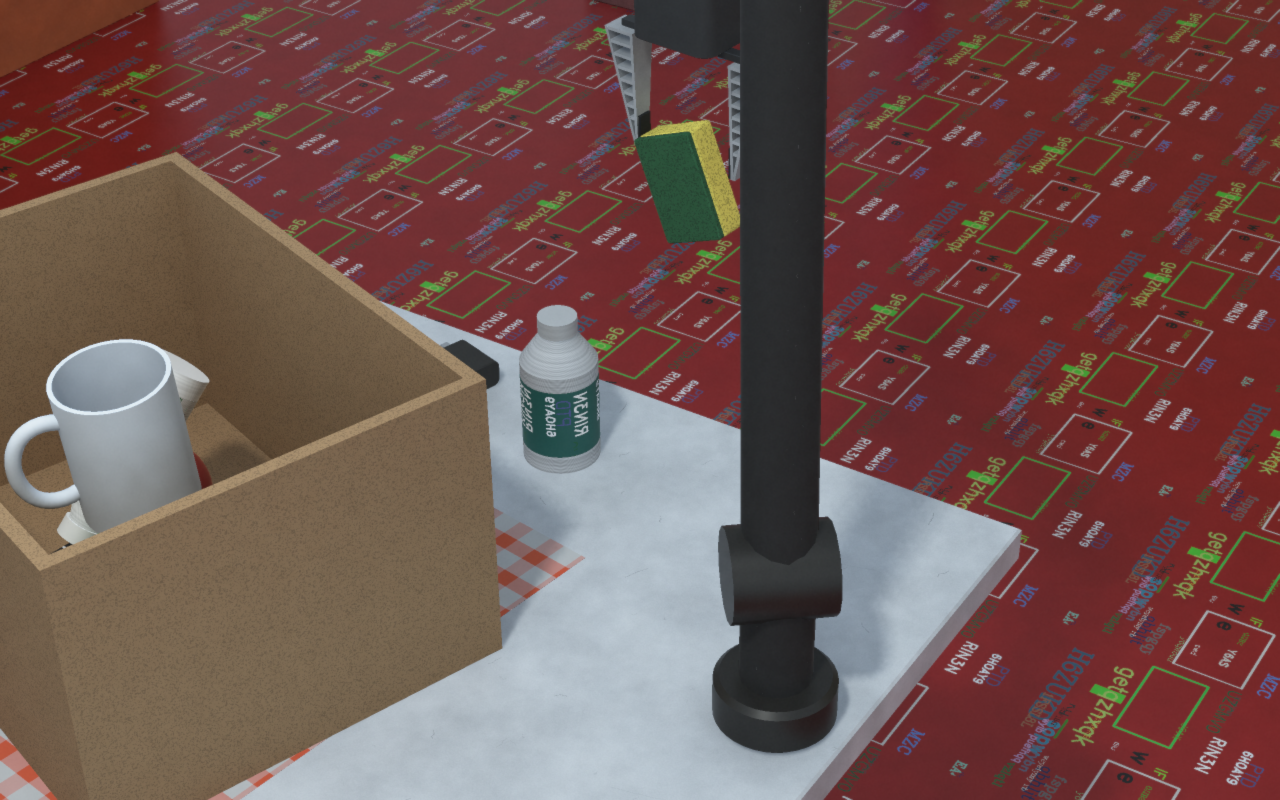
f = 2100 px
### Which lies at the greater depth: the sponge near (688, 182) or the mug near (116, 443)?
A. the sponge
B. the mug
A

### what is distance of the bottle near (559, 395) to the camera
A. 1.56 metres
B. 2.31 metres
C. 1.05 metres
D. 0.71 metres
A

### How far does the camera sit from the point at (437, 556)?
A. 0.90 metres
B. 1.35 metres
B

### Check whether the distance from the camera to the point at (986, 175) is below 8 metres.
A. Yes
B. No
A

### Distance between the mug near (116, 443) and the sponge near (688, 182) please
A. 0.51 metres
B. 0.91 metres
A

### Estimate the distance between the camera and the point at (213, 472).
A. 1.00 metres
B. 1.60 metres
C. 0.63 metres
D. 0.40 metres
B

